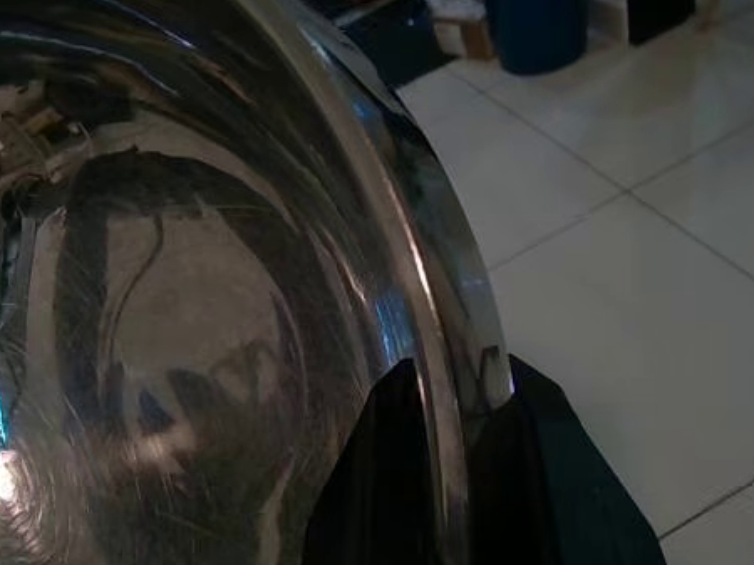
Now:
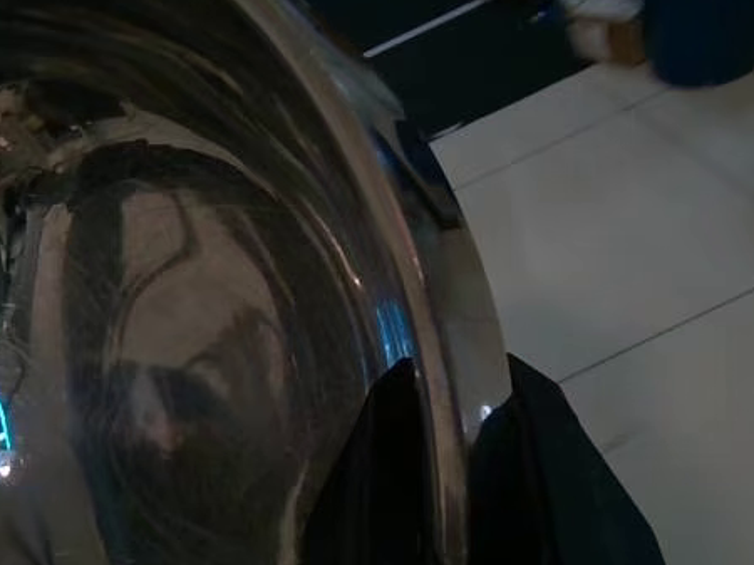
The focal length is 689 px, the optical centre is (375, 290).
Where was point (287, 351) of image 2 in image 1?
moved
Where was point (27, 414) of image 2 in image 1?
moved
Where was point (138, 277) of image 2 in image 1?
moved
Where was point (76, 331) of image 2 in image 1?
moved
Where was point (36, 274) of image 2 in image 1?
moved
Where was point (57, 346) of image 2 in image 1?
moved
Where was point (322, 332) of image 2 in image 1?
moved
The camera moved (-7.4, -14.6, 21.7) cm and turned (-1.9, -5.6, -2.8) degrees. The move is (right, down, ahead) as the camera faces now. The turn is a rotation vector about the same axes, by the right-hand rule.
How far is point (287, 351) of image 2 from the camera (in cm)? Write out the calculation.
Same point in image 1: it moved, so can't triangulate
Depth by eye ≈ 12.2 cm
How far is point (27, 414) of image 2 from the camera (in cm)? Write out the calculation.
Same point in image 1: it moved, so can't triangulate
Depth by eye ≈ 15.3 cm
